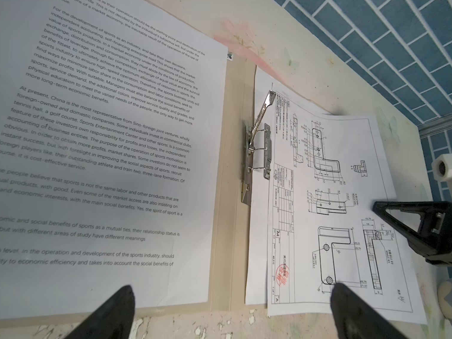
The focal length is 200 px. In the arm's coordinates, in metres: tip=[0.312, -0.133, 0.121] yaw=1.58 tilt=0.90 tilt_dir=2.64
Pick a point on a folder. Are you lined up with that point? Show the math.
Folder: pixel (231, 253)
Going straight down, the gripper lands at: (167, 266)
Gap right in the image ~ 0.070 m
Gap up in the image ~ 0.006 m
Image right, in the arm's axes = (cos(yaw), sin(yaw)) = (cos(1.58), sin(1.58)) = (-0.009, 1.000)
Image up, in the arm's axes = (-sin(yaw), cos(yaw)) = (-1.000, -0.009)
Move = gap right * image right + gap up * image up = 0.070 * (-0.009, 1.000) + 0.006 * (-1.000, -0.009) = (-0.007, 0.070) m
Target = tip + move = (0.312, -0.133) + (-0.007, 0.070) = (0.305, -0.063) m
Distance to move = sqrt((-0.007)**2 + 0.070**2) = 0.070 m
Lined up (within 0.02 m)? 0.070 >= 0.02, so no
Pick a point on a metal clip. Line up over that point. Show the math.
Metal clip: pixel (257, 149)
Going straight down, the gripper lands at: (167, 266)
Gap right in the image ~ 0.101 m
Gap up in the image ~ 0.125 m
Image right, in the arm's axes = (cos(yaw), sin(yaw)) = (cos(1.58), sin(1.58)) = (-0.009, 1.000)
Image up, in the arm's axes = (-sin(yaw), cos(yaw)) = (-1.000, -0.009)
Move = gap right * image right + gap up * image up = 0.101 * (-0.009, 1.000) + 0.125 * (-1.000, -0.009) = (-0.126, 0.100) m
Target = tip + move = (0.312, -0.133) + (-0.126, 0.100) = (0.186, -0.033) m
Distance to move = sqrt((-0.126)**2 + 0.100**2) = 0.161 m
Already lined up (within 0.02 m)? 0.161 >= 0.02, so no
